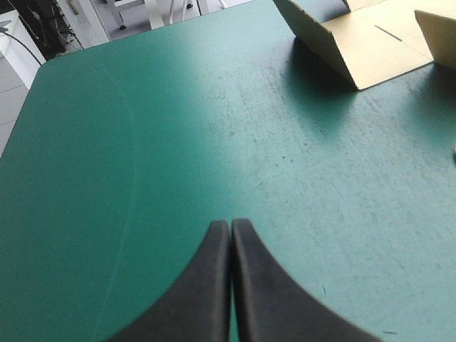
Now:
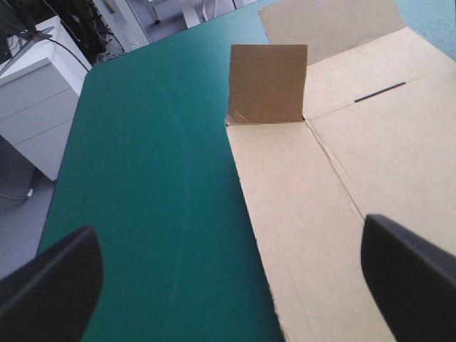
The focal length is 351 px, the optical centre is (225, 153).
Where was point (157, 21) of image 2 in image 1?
[122, 26]
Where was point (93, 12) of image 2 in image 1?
[56, 11]
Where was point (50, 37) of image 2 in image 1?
[6, 31]
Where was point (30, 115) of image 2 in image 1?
out of view
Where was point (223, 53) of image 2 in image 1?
[184, 54]
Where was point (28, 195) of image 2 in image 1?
out of view
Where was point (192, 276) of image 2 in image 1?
[134, 268]
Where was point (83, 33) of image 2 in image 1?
[42, 31]
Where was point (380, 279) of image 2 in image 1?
on the gripper
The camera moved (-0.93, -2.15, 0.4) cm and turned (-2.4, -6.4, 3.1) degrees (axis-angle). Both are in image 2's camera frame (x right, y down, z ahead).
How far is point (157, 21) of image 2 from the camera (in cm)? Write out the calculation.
Match in image 1: (122, 26)
Lens distortion: small
With the camera's turn undone = (122, 26) rotated by (2.4, 6.4, -3.1) degrees = (155, 18)
Shift in y = 18 - 21 = -3 px, too small to triangulate
Estimated depth ≈ 288.1 cm
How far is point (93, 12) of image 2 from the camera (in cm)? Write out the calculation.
Match in image 1: (56, 11)
Lens distortion: small
With the camera's turn undone = (56, 11) rotated by (2.4, 6.4, -3.1) degrees = (92, 9)
Shift in y = 9 - 12 = -3 px, too small to triangulate
Estimated depth ≈ 214.8 cm
